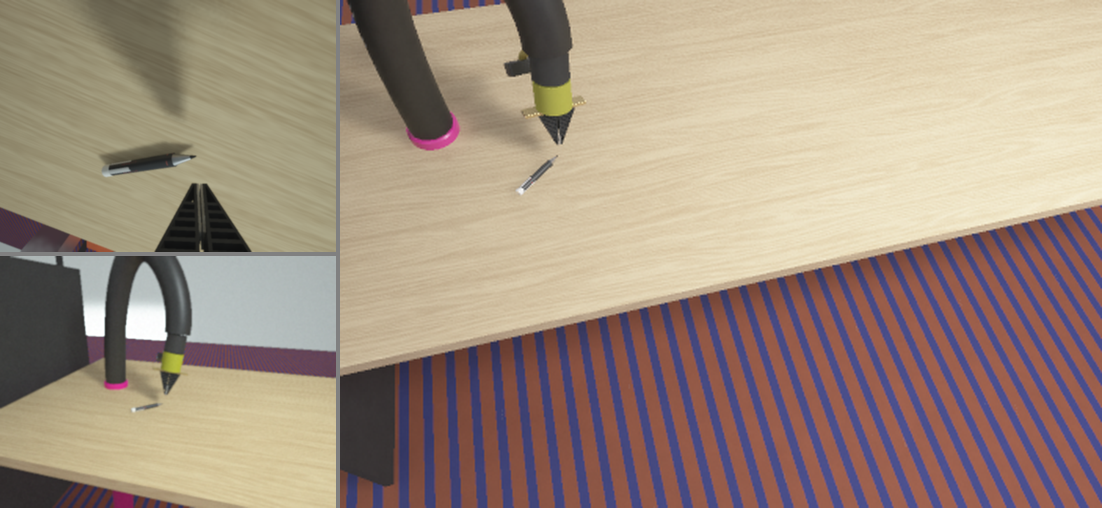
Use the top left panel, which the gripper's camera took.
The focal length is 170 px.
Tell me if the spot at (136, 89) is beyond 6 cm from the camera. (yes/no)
Yes
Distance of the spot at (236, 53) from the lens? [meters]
Approximately 0.098 m
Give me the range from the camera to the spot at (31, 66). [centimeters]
Approximately 15.1 cm
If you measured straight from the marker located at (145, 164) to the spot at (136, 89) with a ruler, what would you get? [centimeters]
Approximately 6.9 cm
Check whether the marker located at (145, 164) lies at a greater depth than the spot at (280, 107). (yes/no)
Yes
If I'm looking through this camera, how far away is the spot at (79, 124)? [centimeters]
Approximately 17.3 cm
